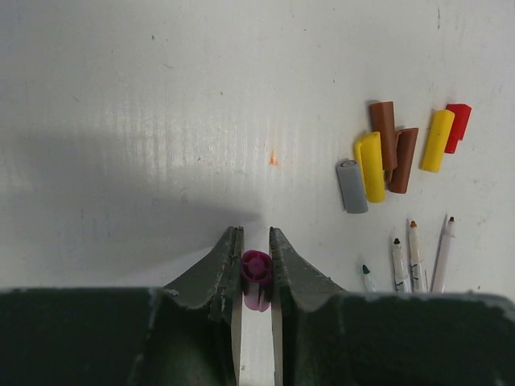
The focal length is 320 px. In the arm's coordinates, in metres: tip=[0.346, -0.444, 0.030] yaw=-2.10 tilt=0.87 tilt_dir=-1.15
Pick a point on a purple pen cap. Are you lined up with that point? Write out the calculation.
Purple pen cap: pixel (256, 263)
Going straight down, the gripper lands at: (248, 229)
Gap right in the image ≈ -0.018 m (as if seen from straight overhead; perspective puts the point's pixel right of the landing spot)
Gap up in the image ≈ -0.001 m
Image right, in the arm's axes = (cos(yaw), sin(yaw)) = (cos(-2.10), sin(-2.10)) = (-0.505, -0.863)
Image up, in the arm's axes = (-sin(yaw), cos(yaw)) = (0.863, -0.505)
Move = gap right * image right + gap up * image up = -0.018 * (-0.505, -0.863) + (-0.001) * (0.863, -0.505) = (0.008, 0.016) m
New position = tip + move = (0.346, -0.444) + (0.008, 0.016) = (0.354, -0.428) m
Length of the move = sqrt(0.008^2 + 0.016^2) = 0.018 m
Lined up (within 0.02 m)? 0.018 < 0.02, so yes
